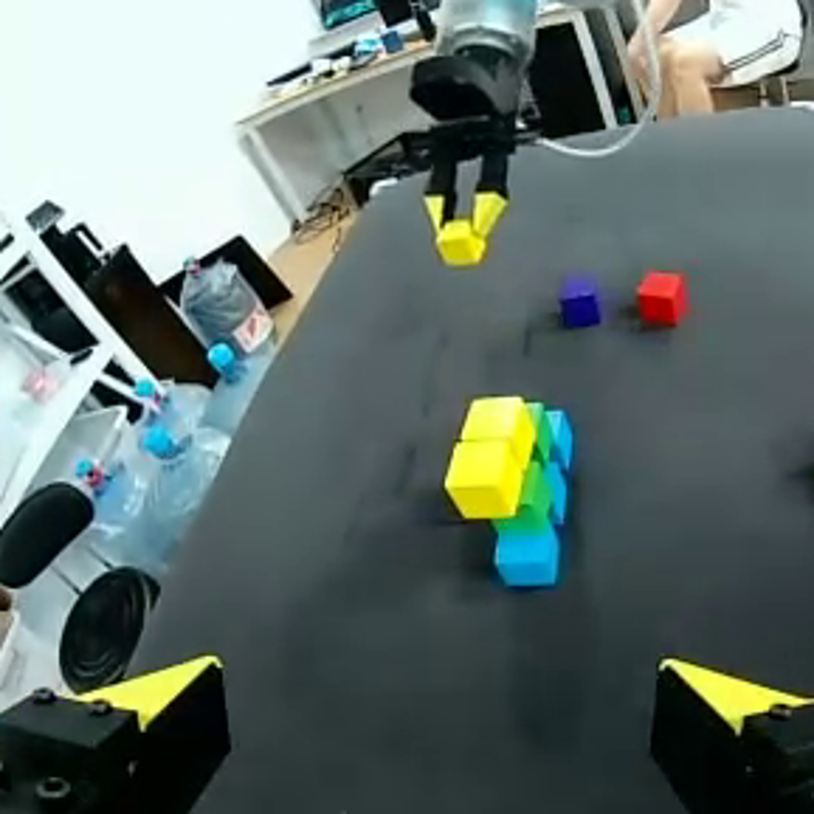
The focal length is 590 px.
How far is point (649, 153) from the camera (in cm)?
64.8
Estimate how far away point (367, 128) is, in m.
3.15
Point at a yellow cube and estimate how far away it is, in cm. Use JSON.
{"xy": [485, 474], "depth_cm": 30.4}
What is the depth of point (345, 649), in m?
0.37
